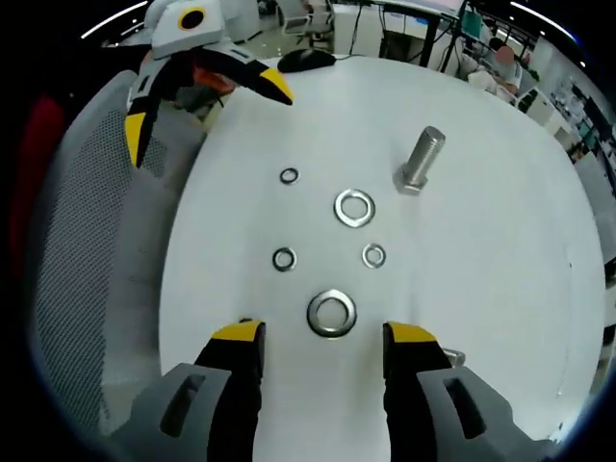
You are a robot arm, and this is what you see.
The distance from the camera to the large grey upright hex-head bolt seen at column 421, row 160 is 139 mm.
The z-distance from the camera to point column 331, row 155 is 194 mm.
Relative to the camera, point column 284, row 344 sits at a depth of 133 mm.
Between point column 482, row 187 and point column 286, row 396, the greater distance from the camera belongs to point column 482, row 187.
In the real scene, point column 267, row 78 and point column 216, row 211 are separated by 141 mm, point to point.
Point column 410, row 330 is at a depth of 90 mm.
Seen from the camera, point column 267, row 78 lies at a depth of 153 mm.
